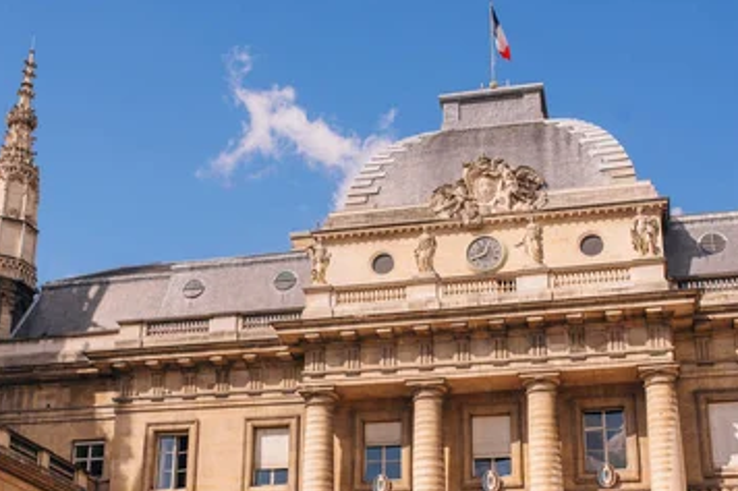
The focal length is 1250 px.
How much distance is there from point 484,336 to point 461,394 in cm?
201

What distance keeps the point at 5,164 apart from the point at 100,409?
47.6 feet

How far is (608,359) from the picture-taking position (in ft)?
117

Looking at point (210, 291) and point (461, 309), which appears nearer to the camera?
point (461, 309)

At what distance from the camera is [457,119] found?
141 feet

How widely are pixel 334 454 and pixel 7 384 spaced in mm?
12458

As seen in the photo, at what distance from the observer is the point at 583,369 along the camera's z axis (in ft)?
118

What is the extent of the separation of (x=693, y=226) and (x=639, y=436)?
8.19 meters

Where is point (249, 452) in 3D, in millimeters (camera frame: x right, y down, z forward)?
(-3757, 6535, 39015)

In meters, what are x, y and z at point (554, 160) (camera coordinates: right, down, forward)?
(5.92, -2.70, 40.29)

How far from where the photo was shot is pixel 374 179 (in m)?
41.6

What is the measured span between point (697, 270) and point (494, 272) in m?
6.58

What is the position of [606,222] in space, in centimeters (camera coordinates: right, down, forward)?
(720, -68, 3829)

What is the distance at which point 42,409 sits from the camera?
4180cm

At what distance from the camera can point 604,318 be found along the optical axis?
118 ft

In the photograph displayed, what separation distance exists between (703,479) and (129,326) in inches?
744

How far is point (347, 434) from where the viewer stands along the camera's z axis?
38.2 m

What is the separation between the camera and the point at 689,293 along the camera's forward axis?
35043 millimetres

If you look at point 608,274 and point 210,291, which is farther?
point 210,291

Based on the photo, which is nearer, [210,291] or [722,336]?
[722,336]

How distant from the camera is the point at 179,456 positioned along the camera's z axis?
39829 mm
